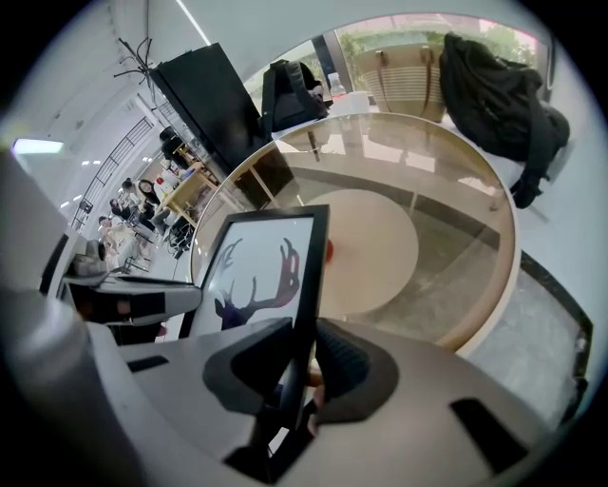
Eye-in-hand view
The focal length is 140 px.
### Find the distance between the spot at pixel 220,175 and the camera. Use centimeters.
The camera is 78.7 centimeters from the spot at pixel 220,175.

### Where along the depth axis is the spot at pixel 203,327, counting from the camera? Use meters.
The camera is 0.123 meters from the spot at pixel 203,327.

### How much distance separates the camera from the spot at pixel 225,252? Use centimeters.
Its depth is about 14.8 centimeters.

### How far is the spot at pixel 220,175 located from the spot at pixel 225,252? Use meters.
Somewhere around 0.904 meters.

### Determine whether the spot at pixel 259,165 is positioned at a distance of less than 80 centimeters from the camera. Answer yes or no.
Yes

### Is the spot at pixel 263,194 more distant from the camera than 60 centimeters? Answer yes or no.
No

